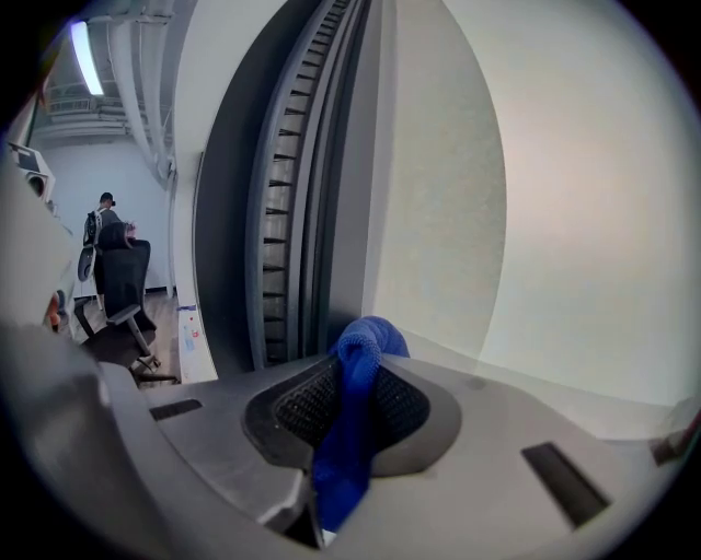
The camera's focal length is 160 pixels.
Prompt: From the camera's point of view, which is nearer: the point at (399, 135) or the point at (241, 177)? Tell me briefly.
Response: The point at (241, 177), I think.

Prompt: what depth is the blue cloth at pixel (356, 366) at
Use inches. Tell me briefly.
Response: Roughly 3.5 inches.

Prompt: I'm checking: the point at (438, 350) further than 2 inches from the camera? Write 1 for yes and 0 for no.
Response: 1

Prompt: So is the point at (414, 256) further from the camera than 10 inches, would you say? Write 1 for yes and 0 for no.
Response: 0

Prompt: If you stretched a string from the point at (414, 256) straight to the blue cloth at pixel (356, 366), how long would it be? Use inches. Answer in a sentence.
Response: It comes to 3.2 inches.

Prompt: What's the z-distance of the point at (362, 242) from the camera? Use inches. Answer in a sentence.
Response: Its depth is about 4.3 inches.

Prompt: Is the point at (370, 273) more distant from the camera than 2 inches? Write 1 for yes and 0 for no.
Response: 1

